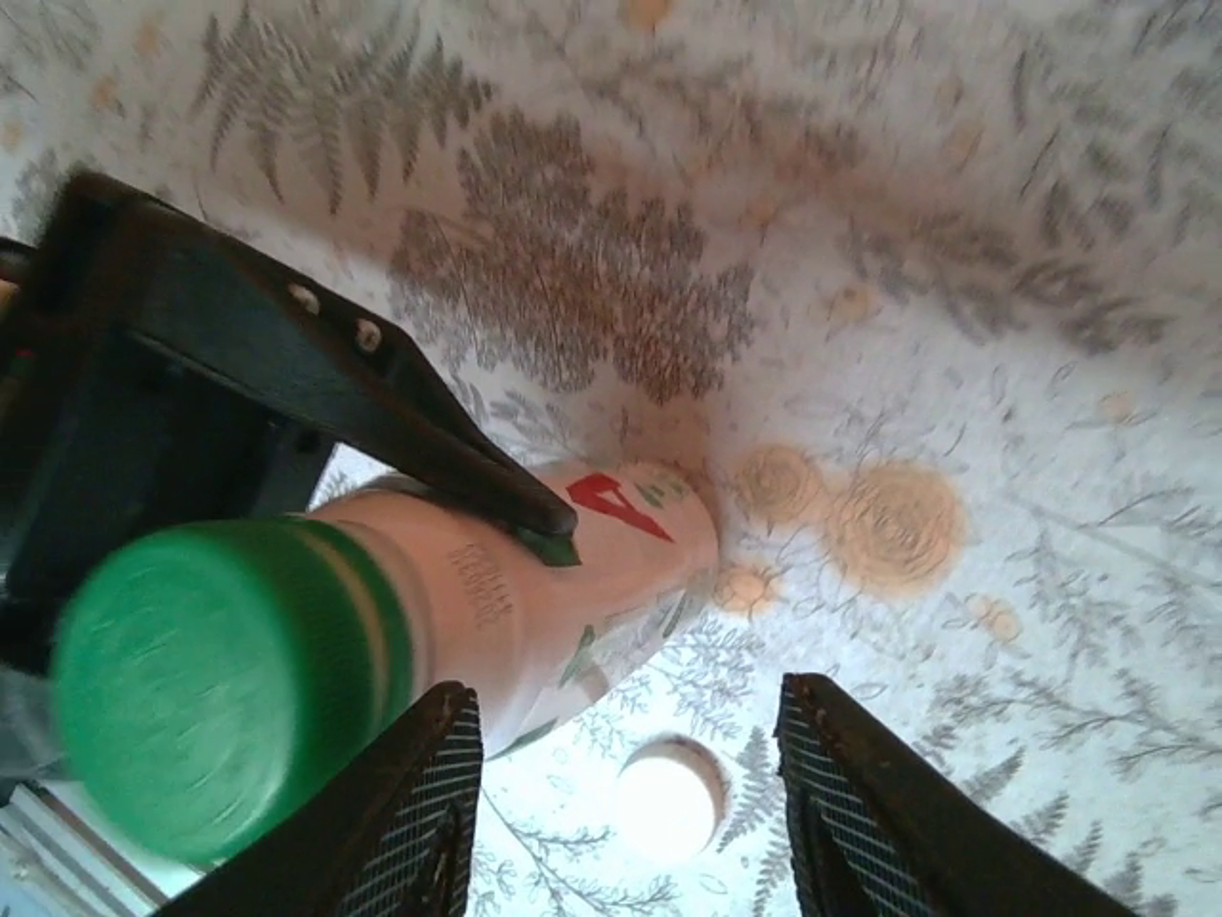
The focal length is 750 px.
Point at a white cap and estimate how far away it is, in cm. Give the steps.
Location: (669, 799)
Edge pixels: (643, 854), (698, 744)
Apparent size = √((698 − 643)² + (854 − 744)²) = 123 px
True size ≈ 4.7 cm
Depth = focal length × true size / apparent size = 750 × 4.7 / 123 = 28.7 cm
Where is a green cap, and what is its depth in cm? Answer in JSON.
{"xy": [201, 688], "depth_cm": 8.3}
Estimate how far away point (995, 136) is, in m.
0.244
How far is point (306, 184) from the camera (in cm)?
32.3
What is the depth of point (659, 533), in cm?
20.7
